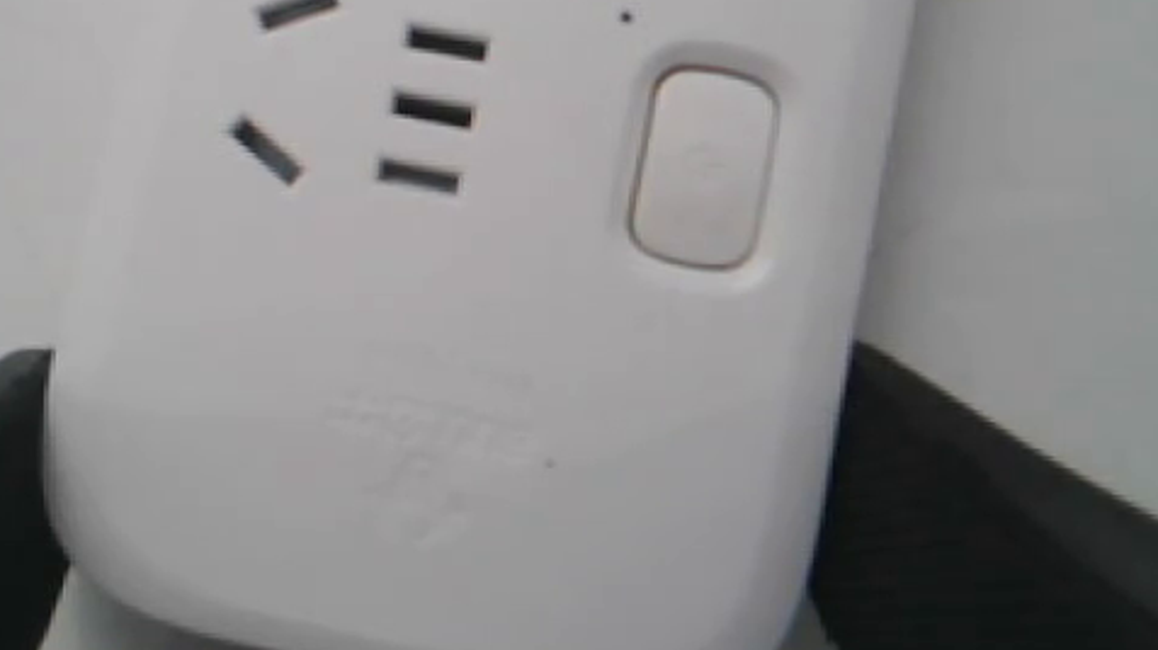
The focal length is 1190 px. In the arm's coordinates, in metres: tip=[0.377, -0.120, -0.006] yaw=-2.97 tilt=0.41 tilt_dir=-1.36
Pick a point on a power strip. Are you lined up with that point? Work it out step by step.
Power strip: pixel (457, 362)
Spot straight below the gripper: (444, 480)
Offset right in the picture ≈ 0.001 m
Offset up in the picture ≈ 0.013 m
Picture right, in the arm's axes = (cos(yaw), sin(yaw)) = (cos(-2.97), sin(-2.97)) = (-0.985, -0.171)
Picture up, in the arm's axes = (-sin(yaw), cos(yaw)) = (0.171, -0.985)
Move = offset right * picture right + offset up * picture up = 0.001 * (-0.985, -0.171) + 0.013 * (0.171, -0.985) = (0.001, -0.013) m
Target = tip + move = (0.377, -0.120) + (0.001, -0.013) = (0.378, -0.133) m
Length of the move = sqrt(0.001^2 + (-0.013)^2) = 0.013 m
Lined up (within 0.02 m)? 0.013 < 0.02, so yes
